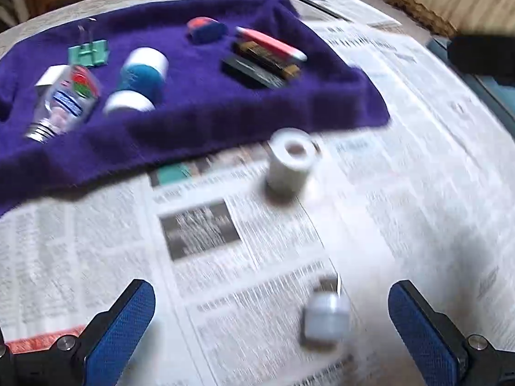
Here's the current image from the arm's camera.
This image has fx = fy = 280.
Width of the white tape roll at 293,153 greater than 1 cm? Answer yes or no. Yes
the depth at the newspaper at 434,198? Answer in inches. 8.3 in
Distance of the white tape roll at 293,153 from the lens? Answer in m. 0.172 m
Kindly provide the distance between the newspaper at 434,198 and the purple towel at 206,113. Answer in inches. 7.5 in
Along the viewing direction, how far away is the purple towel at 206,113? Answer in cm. 16.6 cm
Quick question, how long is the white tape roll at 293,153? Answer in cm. 4.1 cm
